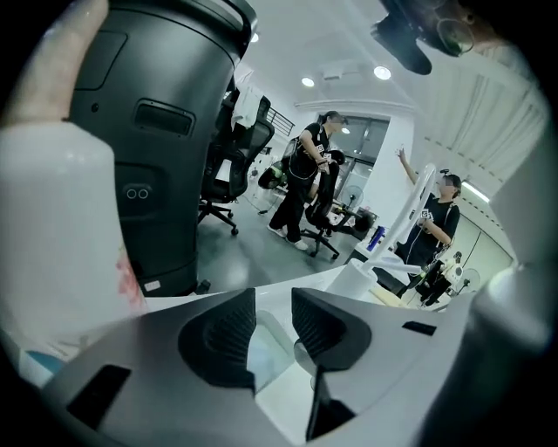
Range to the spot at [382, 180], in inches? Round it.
131 inches
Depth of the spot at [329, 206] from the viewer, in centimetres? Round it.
134 centimetres
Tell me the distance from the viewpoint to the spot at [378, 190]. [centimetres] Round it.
342 centimetres
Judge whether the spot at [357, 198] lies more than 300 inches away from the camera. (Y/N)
N
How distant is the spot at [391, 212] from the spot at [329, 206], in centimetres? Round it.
335 centimetres
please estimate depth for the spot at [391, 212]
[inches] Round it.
124 inches
